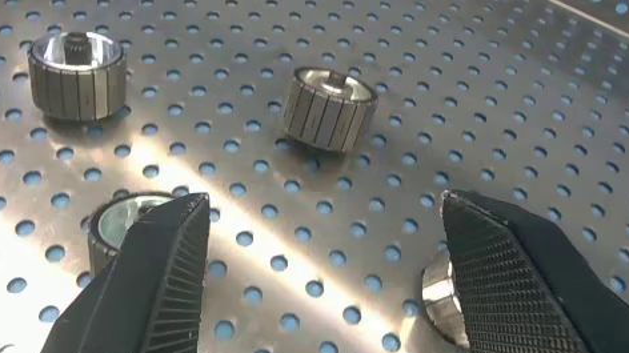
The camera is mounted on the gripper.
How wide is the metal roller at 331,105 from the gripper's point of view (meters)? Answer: 0.035 m.
